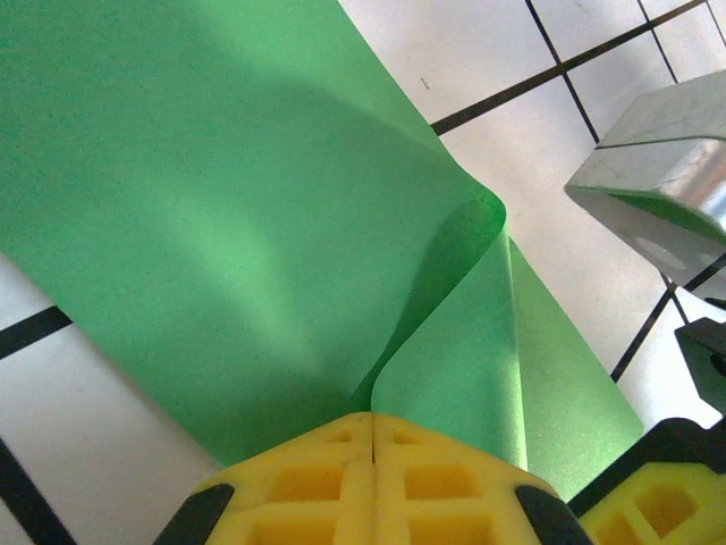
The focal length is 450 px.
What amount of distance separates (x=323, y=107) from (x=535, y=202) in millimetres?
79

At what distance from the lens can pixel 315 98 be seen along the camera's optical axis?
109mm

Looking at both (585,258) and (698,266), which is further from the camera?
(585,258)

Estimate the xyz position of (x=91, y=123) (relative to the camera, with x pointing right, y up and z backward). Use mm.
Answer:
(-50, 28, -82)

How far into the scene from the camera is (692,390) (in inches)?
6.97

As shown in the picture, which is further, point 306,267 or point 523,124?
point 523,124

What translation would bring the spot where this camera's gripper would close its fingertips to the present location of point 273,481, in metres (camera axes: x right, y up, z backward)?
(-0.015, 0.003, 0.025)

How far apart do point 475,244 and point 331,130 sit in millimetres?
51

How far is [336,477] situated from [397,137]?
8.6 centimetres

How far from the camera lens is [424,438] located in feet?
0.26

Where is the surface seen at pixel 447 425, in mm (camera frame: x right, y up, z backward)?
(20, -35, -105)

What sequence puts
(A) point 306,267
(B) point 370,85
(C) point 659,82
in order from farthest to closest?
(C) point 659,82 > (B) point 370,85 > (A) point 306,267

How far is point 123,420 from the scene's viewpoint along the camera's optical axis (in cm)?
7.6

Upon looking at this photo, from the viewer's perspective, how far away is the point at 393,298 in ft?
0.36

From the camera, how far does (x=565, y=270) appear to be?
0.15 meters

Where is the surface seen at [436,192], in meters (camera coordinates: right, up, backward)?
(0.021, 0.023, -0.124)

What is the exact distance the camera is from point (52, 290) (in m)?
0.07

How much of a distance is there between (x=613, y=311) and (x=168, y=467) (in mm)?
149

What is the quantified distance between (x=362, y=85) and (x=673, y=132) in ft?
0.24

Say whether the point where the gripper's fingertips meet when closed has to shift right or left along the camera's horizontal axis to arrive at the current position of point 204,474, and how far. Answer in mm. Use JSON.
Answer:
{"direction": "left", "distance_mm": 30}

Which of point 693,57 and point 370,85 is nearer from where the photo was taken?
point 370,85

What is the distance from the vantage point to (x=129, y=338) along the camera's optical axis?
0.08 m

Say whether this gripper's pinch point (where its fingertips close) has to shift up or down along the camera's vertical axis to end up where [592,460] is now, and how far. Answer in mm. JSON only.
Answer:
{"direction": "down", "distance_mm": 22}

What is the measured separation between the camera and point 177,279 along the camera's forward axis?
3.31 inches

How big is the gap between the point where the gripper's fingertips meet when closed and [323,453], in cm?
2.2

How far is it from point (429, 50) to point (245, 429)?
0.384 ft

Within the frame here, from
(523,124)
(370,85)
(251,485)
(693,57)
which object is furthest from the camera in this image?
(693,57)
